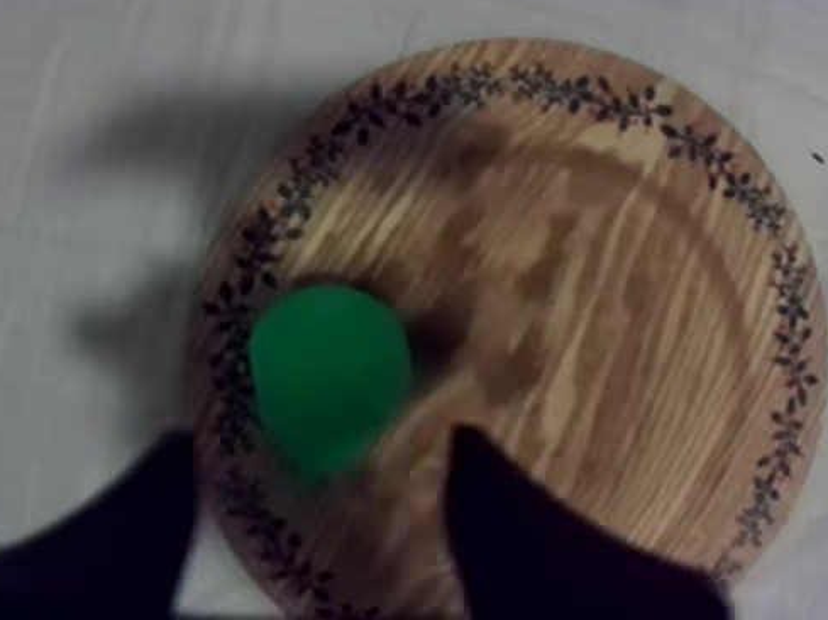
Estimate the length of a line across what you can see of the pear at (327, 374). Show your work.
Actual size ≈ 6.2 cm
Edges: (265, 312), (384, 431)
Apparent size = √((384 − 265)² + (431 − 312)²) = 168 px
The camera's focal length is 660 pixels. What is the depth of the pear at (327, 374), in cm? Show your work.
Distance = focal length × actual size ÷ apparent size = 660 × 6.2 ÷ 168 = 24.4 cm
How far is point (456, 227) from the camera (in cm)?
28.0
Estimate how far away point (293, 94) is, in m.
0.282
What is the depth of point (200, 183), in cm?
28.7
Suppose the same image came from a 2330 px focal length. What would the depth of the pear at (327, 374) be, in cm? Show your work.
Distance = focal length × actual size ÷ apparent size = 2330 × 6.2 ÷ 168 = 86.0 cm
